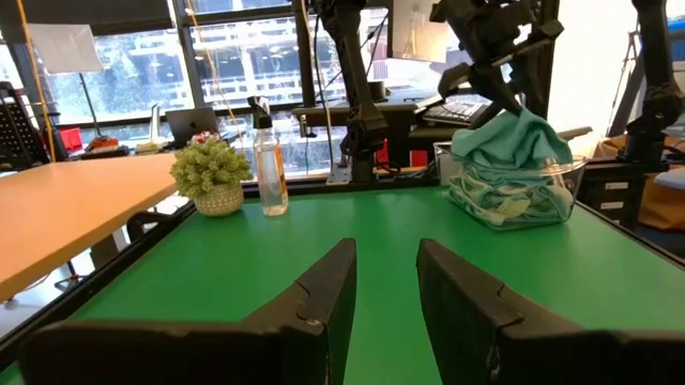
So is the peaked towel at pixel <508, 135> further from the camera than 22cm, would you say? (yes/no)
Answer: yes
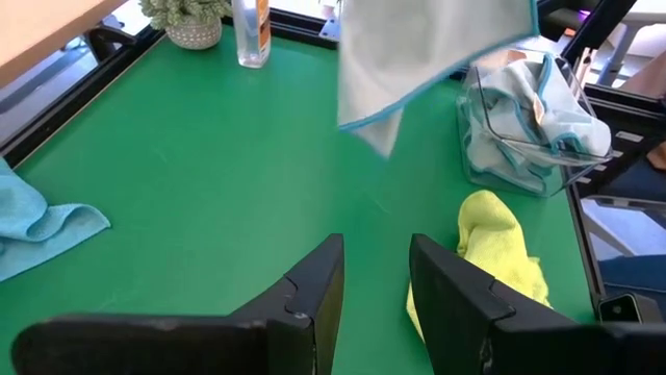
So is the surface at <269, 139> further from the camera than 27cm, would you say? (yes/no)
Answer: yes
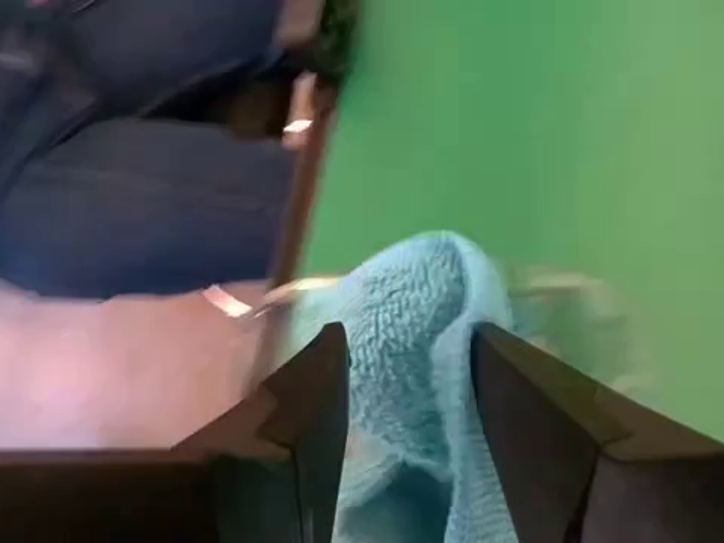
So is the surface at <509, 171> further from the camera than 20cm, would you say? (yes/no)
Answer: yes
